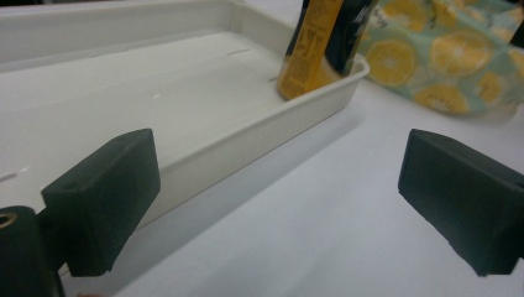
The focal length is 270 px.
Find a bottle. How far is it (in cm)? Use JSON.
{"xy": [321, 42], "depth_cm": 19.7}
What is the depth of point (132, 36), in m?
0.263
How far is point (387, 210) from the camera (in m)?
0.169
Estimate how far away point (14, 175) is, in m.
0.142
